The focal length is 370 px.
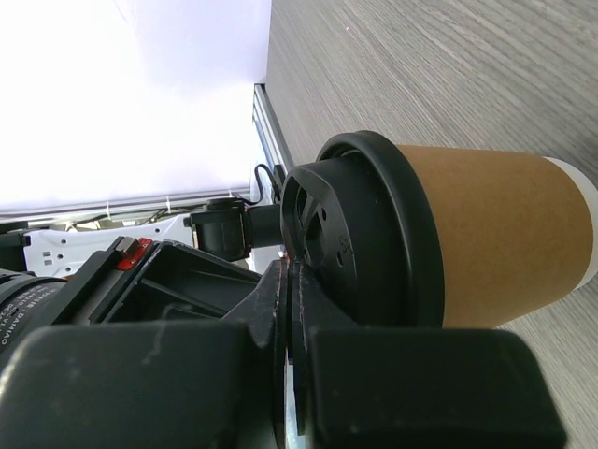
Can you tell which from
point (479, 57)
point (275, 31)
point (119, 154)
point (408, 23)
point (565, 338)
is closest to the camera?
point (565, 338)

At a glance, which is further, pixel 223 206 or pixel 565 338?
pixel 223 206

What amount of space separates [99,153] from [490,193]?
31.11 inches

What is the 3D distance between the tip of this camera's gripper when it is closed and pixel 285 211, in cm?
2.4

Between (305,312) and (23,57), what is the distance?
2.292 ft

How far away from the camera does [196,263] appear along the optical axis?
0.176 m

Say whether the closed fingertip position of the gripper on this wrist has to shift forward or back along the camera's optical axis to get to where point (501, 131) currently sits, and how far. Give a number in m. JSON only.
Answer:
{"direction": "forward", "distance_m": 0.022}

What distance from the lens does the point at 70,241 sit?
0.437m

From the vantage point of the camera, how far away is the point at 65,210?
2.656ft

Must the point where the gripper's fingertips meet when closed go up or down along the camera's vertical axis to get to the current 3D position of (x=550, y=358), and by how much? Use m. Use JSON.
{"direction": "down", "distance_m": 0.042}

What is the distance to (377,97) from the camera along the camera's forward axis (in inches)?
10.96

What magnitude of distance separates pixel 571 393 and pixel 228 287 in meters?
0.156

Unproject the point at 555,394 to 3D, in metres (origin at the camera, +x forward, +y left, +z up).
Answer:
(0.162, -0.114, -0.076)

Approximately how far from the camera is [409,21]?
228 millimetres

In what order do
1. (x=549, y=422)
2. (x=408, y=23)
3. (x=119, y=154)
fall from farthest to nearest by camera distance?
1. (x=119, y=154)
2. (x=408, y=23)
3. (x=549, y=422)

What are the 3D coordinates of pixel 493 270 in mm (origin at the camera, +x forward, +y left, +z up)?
(106, -56, -14)

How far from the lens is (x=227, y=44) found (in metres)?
0.636

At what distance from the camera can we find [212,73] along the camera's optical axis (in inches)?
26.41

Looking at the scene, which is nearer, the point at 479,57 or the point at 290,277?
the point at 290,277

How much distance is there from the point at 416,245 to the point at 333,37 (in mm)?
303

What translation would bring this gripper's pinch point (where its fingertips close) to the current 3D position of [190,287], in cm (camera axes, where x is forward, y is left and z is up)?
(2.3, 4.9, -1.2)

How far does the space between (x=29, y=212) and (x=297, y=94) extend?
0.691m

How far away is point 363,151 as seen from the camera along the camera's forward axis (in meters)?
0.114

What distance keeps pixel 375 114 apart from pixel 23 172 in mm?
750

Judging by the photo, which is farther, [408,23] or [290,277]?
[408,23]

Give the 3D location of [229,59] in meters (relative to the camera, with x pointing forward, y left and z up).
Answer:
(0.659, 0.129, 0.298)

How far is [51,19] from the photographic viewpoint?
21.05 inches
